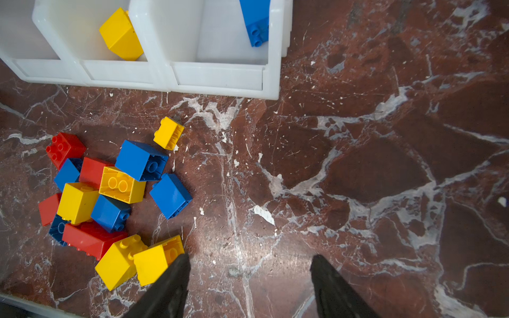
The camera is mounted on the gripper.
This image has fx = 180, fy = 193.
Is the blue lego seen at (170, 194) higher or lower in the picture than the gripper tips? higher
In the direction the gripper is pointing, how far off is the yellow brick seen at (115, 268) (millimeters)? 67
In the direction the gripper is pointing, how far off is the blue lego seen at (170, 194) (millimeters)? 106
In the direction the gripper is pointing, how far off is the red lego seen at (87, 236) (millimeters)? 92
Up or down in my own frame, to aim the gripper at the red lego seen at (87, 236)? down
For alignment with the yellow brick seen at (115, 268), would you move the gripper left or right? left
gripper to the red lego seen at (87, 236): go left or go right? left
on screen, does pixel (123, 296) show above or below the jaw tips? below
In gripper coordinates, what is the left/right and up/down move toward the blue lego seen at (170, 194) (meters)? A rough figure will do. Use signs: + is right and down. (-0.09, 0.04)
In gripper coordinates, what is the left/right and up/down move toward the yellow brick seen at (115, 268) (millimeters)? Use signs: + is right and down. (-146, 104)
